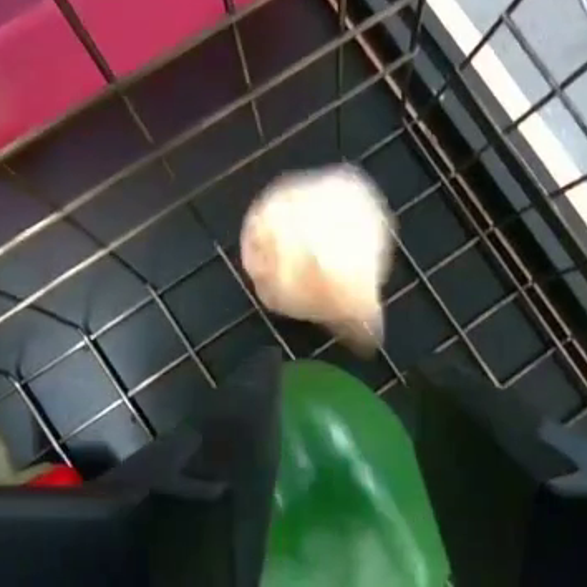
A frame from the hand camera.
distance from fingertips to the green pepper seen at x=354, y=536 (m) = 0.040
